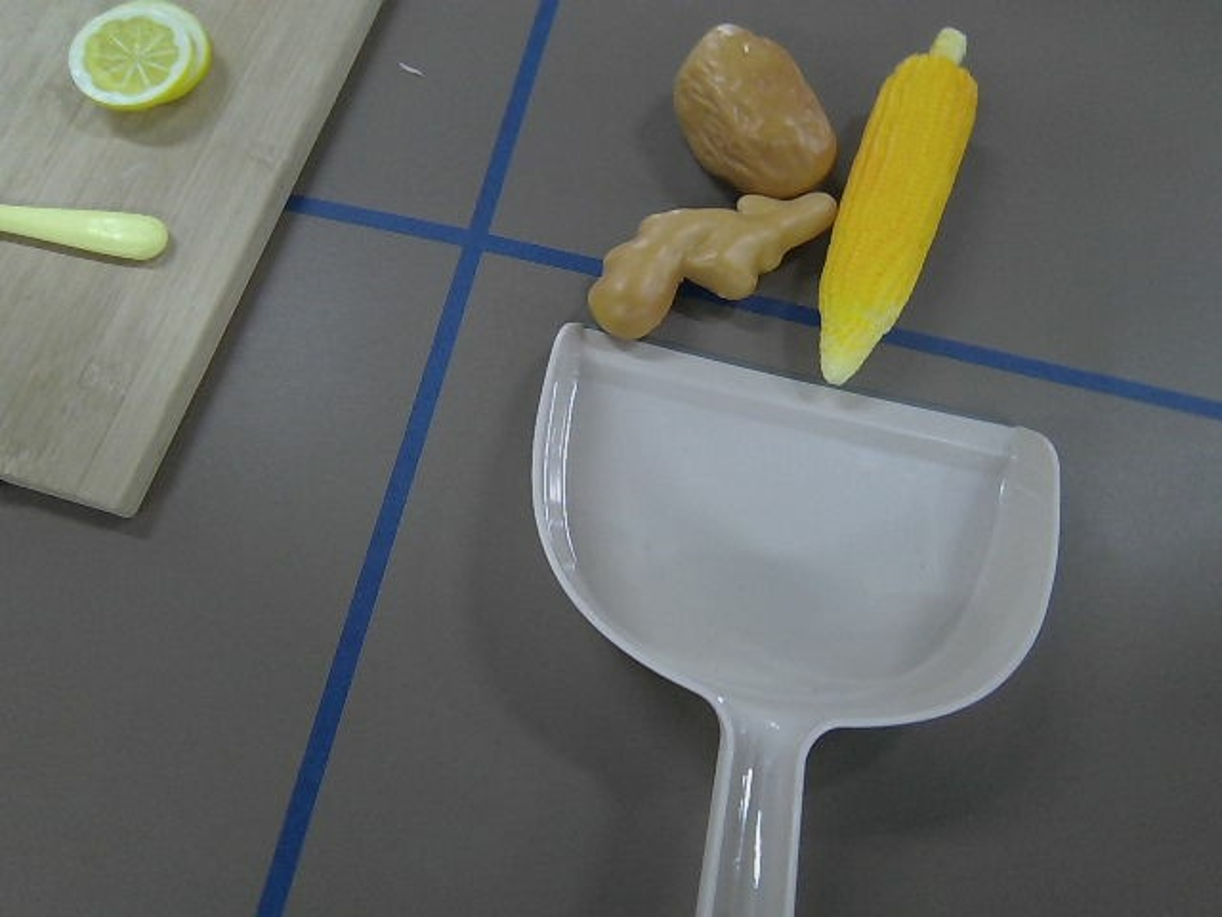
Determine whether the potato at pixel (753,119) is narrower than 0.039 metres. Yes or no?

No.

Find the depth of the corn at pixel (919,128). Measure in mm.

Approximately 423 millimetres.

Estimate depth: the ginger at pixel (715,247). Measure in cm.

About 42.1 centimetres from the camera.

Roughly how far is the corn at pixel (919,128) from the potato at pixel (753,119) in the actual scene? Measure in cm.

That's roughly 8.0 centimetres.

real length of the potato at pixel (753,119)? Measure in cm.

That's around 8.8 centimetres.

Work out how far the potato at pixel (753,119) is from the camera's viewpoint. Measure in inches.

Roughly 16.6 inches from the viewpoint.

